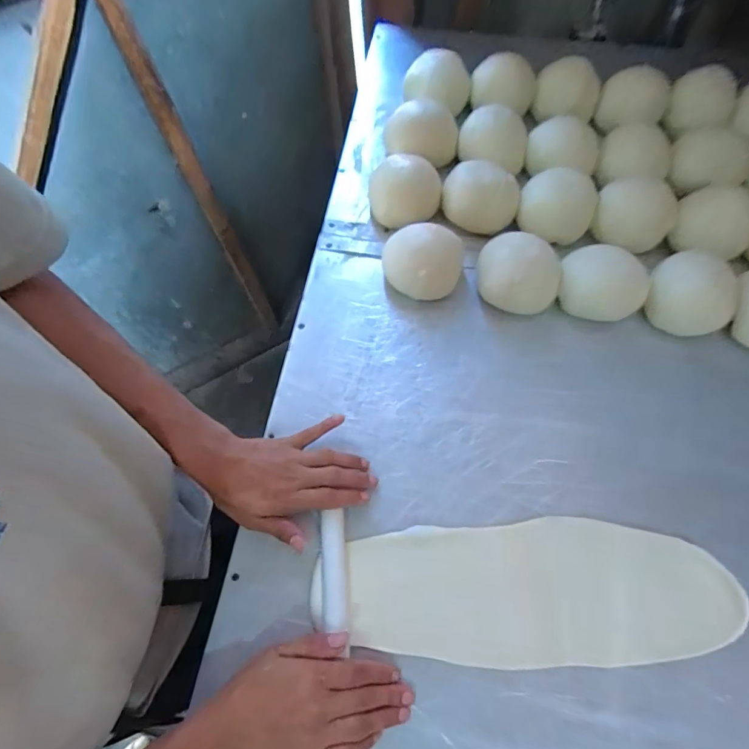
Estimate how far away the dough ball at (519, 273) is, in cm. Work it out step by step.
Opposite edges: (476, 273), (561, 273)
Actual size ≈ 9.8 cm
Size in pixels = 561 - 476 = 85 px
Focal length ≈ 420 px
Distance = focal length · actual size / size in pixels = 420 · 9.8 / 85 = 48.4 cm
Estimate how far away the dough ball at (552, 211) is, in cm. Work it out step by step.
Opposite edges: (518, 206), (596, 206)
Actual size ≈ 9.4 cm
Size in pixels = 596 - 518 = 78 px
Distance = focal length · actual size / size in pixels = 420 · 9.4 / 78 = 50.6 cm
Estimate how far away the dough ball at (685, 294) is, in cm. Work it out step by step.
Opposite edges: (647, 294), (738, 294)
Actual size ≈ 9.9 cm
Size in pixels = 738 - 647 = 91 px
Distance = focal length · actual size / size in pixels = 420 · 9.9 / 91 = 45.7 cm
